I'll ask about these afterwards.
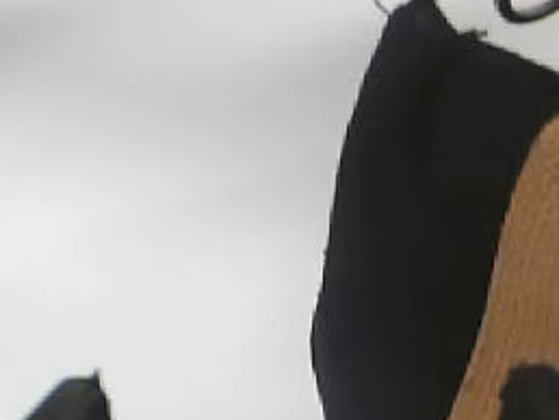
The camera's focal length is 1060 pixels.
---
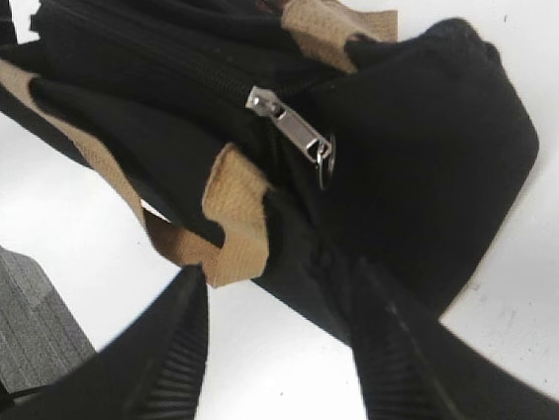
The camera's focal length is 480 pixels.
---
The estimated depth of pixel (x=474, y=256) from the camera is 28 centimetres.
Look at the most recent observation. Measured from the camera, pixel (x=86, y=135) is 25 centimetres away.
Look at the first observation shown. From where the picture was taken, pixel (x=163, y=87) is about 42 centimetres away.
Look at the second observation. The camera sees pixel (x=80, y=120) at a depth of 24 centimetres.
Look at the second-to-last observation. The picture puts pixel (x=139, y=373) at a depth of 36 centimetres.
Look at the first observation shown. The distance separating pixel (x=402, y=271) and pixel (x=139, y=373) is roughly 16 centimetres.
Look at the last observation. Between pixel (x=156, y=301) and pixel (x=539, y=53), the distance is 29 centimetres.
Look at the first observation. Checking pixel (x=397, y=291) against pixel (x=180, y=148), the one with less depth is pixel (x=397, y=291).
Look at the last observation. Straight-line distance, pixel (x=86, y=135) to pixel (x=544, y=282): 26 centimetres.
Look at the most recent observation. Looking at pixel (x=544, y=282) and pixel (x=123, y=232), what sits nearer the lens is pixel (x=544, y=282).
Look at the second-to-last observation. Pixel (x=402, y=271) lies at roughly 22 centimetres from the camera.
